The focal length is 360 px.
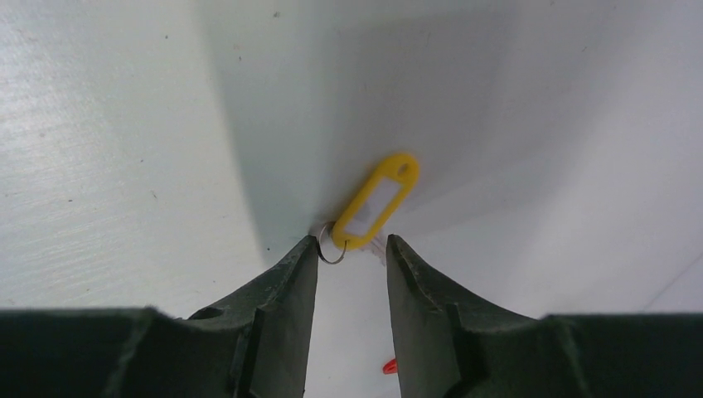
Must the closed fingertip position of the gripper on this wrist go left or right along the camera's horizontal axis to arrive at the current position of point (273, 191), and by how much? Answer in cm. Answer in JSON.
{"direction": "left", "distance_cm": 2.7}

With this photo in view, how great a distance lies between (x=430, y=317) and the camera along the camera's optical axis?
0.07m

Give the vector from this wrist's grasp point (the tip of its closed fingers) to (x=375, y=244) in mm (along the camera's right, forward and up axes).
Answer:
(12, 22, -4)

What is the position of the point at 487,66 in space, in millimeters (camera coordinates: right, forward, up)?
(48, 128, 48)

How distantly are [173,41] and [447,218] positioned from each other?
0.14 meters

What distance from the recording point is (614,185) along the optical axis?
0.784 ft

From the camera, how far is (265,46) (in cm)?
9.3

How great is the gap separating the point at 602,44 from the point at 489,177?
71 millimetres

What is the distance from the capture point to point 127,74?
85mm

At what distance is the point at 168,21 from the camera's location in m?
0.08

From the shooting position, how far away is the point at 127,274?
0.12 m

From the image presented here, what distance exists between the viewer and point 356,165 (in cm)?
13.4

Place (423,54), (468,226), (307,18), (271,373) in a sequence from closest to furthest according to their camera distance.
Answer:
(271,373) → (307,18) → (423,54) → (468,226)

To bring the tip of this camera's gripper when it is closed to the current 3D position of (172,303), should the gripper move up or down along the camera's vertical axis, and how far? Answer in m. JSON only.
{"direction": "down", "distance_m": 0.024}

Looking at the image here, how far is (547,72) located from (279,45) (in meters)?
0.11

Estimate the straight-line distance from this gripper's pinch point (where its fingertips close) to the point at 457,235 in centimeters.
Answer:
7.5

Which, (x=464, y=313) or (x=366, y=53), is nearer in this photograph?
(x=464, y=313)

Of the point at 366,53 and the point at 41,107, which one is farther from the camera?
the point at 366,53

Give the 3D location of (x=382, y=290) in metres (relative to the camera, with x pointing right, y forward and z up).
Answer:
(0.016, 0.204, -0.052)

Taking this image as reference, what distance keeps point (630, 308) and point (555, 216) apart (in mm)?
504

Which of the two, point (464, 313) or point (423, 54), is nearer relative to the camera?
point (464, 313)

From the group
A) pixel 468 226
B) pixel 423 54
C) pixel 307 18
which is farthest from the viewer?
pixel 468 226

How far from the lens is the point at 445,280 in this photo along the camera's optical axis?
94mm

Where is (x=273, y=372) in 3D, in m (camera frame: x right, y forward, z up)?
(-0.016, 0.069, -0.034)

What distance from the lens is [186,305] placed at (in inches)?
5.75

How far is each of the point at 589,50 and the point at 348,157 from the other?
10.9 cm
